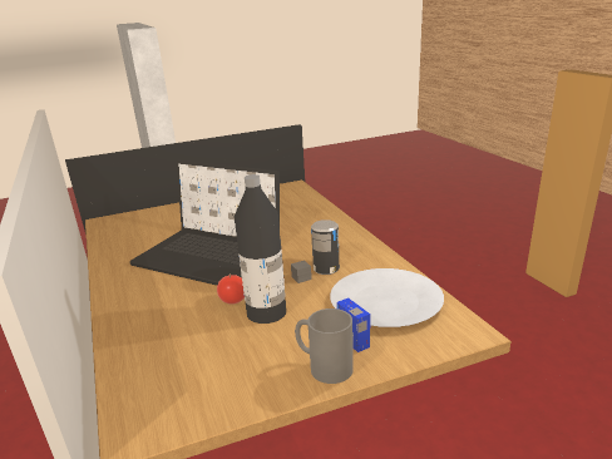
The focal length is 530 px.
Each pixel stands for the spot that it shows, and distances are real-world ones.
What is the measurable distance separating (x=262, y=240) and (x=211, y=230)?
521 mm

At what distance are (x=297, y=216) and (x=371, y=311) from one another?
0.59m

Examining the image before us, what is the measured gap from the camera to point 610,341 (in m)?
2.48

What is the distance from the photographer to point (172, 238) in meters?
1.51

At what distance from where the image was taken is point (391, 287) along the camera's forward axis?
3.967 feet

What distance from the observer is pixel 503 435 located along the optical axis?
1984mm

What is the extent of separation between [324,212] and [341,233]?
17.3cm

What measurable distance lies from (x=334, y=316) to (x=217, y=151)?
1016 mm

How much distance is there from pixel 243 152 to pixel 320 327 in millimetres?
1019

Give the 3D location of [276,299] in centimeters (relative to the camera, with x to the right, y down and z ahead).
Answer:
(-6.3, 14.7, 109.6)

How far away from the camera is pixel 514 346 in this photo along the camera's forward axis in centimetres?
248.6

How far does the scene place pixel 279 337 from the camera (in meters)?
1.06

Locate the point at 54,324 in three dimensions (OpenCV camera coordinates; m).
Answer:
(-0.421, 0.159, 0.865)

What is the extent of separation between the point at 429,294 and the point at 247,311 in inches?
15.86

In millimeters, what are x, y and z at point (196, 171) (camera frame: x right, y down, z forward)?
(-309, -161, 1489)

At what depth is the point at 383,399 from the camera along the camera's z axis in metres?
2.20

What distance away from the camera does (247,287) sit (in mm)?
1086

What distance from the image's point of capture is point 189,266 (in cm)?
134.7
